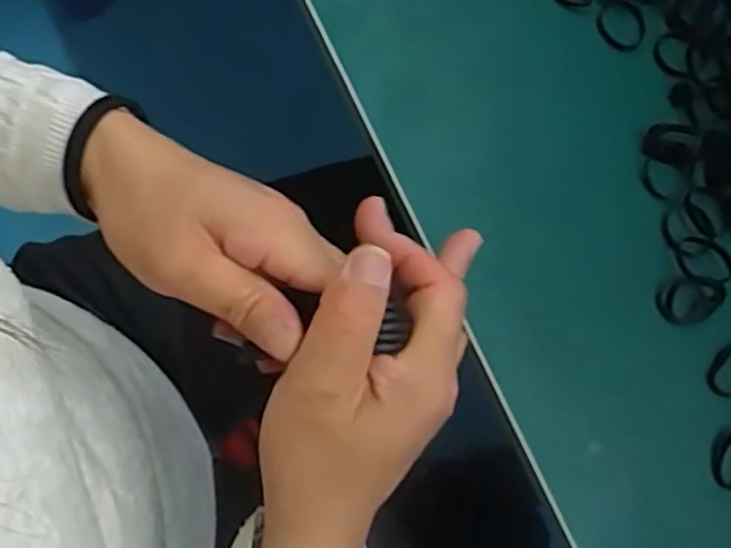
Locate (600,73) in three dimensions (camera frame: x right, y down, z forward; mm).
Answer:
(125, -108, 386)

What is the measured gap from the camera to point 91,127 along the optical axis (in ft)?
0.889

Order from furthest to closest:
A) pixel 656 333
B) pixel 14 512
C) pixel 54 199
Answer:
pixel 656 333 > pixel 54 199 > pixel 14 512

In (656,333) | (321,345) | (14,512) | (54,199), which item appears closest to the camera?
(14,512)

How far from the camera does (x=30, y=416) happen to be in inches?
7.85

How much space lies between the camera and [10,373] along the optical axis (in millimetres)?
199

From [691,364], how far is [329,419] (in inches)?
7.95

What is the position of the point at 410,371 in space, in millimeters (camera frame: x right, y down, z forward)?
(16, 35, 253)

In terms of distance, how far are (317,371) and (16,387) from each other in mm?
93

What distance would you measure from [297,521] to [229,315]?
78 millimetres

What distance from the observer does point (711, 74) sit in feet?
1.239

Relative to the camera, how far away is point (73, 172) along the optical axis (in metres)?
0.278

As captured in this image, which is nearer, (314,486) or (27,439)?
(27,439)

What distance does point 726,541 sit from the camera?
1.104ft

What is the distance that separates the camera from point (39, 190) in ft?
0.945

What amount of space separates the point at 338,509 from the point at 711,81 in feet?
0.958

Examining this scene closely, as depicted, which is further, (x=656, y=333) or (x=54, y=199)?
(x=656, y=333)

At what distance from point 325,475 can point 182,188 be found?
0.374 ft

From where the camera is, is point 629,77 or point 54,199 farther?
point 629,77

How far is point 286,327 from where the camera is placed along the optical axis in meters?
0.256

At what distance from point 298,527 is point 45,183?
16.8 centimetres

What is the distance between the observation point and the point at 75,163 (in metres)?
0.276

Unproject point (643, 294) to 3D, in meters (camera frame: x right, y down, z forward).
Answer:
(0.138, 0.010, 0.359)
